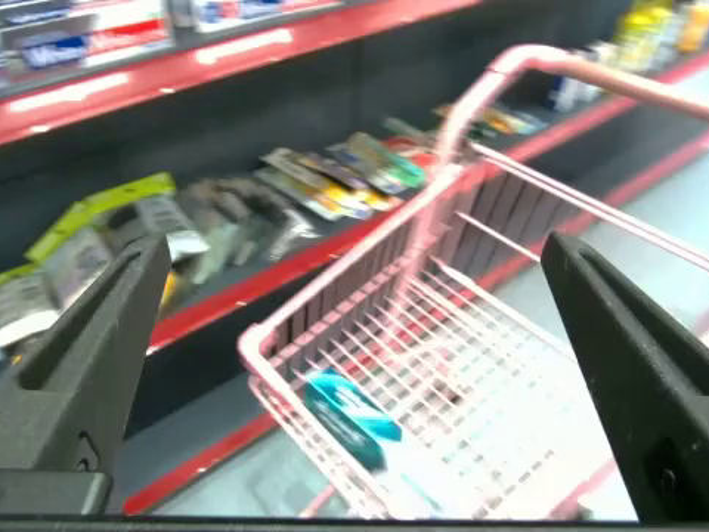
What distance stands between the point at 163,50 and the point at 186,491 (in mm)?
947

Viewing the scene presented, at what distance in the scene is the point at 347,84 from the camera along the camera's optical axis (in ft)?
3.728

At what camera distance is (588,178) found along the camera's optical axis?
1667 mm

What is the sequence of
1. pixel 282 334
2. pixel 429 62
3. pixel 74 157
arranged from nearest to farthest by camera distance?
pixel 282 334
pixel 74 157
pixel 429 62

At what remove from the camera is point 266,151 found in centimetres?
109.9

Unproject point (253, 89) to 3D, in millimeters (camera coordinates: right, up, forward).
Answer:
(-213, 367, 1000)

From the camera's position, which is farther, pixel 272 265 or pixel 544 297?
pixel 544 297

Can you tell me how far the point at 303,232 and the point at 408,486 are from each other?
21.11 inches

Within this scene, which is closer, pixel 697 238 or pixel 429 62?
pixel 429 62

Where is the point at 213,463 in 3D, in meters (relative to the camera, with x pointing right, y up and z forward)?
(-0.321, -0.446, 1.075)

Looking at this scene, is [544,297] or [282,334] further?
[544,297]

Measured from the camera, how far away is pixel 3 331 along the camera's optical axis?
2.413 feet

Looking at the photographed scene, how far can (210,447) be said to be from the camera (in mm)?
1051

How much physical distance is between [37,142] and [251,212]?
393 mm

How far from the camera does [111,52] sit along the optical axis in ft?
1.808

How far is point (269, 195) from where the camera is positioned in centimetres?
99.1

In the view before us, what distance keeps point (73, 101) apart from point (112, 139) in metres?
0.389

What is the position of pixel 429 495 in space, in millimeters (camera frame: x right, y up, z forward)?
(74, -235, 504)

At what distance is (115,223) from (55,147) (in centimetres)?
17.6

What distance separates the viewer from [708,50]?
1.600 metres

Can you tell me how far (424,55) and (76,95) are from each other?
0.905 metres

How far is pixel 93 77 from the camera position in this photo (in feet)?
1.751

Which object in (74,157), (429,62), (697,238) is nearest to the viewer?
(74,157)
